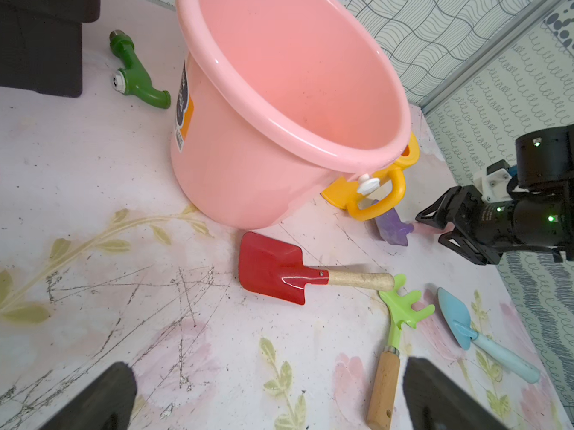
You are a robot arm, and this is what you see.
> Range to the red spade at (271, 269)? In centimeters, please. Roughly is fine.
about 33cm
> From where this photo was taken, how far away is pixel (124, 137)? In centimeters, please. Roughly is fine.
about 31cm
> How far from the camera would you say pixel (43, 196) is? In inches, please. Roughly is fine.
about 10in
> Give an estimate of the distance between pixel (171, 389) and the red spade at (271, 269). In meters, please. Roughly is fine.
about 0.15m
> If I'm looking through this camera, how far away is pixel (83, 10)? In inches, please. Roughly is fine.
about 8in
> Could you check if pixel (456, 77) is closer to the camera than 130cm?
yes
